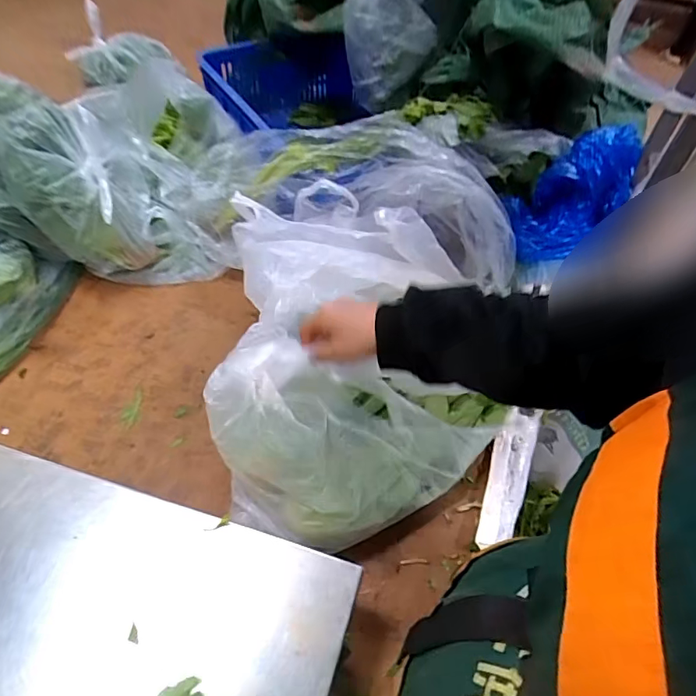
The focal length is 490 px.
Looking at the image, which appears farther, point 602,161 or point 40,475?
point 602,161

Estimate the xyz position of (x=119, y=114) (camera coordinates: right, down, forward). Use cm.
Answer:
(-40.9, -41.7, 87.5)

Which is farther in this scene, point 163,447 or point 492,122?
point 492,122

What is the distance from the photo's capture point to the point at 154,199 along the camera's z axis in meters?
0.87

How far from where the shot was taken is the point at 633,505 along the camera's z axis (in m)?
0.23

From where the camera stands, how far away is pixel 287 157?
87.2cm

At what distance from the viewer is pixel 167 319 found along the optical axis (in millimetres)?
854

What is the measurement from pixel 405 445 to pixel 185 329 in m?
0.44

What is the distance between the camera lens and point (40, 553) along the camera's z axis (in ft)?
1.54

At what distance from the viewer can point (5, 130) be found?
69.4 centimetres

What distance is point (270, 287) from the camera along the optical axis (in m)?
0.69

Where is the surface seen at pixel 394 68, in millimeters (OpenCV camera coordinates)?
(105, -631, 1103)

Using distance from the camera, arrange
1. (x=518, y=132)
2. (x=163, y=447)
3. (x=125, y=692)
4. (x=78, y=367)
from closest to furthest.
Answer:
(x=125, y=692), (x=163, y=447), (x=78, y=367), (x=518, y=132)

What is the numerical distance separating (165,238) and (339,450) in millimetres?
559

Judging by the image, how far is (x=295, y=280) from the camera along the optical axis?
2.228 ft

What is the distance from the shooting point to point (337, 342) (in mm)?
564

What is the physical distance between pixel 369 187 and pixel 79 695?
764 mm

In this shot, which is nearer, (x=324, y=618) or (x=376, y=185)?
(x=324, y=618)

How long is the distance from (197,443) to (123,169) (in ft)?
1.63

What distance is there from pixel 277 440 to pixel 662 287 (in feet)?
1.36

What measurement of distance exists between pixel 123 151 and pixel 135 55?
1.727 feet

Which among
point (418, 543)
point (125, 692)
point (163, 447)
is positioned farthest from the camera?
point (163, 447)

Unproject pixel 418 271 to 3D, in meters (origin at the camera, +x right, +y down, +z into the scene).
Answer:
(0.110, -0.120, 0.767)
